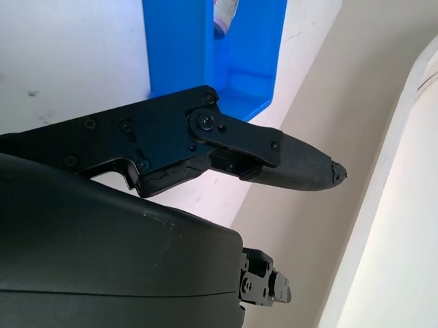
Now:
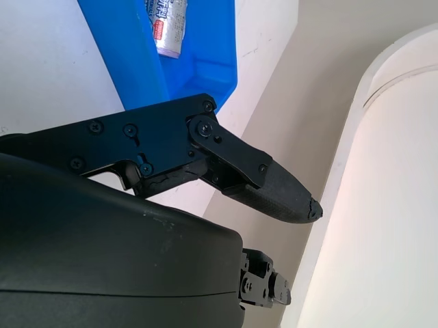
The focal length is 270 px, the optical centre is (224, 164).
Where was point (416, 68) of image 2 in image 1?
out of view
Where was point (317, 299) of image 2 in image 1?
[356, 299]
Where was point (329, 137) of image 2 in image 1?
[373, 128]
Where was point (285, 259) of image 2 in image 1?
[322, 255]
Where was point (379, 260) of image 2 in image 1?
[427, 262]
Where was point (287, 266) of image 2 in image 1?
[325, 263]
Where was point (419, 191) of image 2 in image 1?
out of view
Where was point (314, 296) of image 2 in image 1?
[352, 296]
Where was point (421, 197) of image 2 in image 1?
out of view
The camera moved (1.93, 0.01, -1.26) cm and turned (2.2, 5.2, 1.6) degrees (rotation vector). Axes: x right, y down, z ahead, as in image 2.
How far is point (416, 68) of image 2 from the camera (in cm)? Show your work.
In image 1: out of view, so can't triangulate
Depth ≈ 52.8 cm
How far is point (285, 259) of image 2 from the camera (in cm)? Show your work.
In image 1: (322, 255)
Lens distortion: small
Without the rotation = (322, 255) rotated by (-2.2, -5.2, -1.6) degrees = (299, 261)
Disparity in x = 299 - 285 = 14 px
Pixels from centre = 299 - 224 = 75 px
Depth = (focal length * move right - pixels from centre * move ahead) / disparity = (270 * 1.93 - 75 * (-1.26)) / 14 = (521.1 - (-94.5)) / 14 = 615.6 / 14 = 44.0 cm
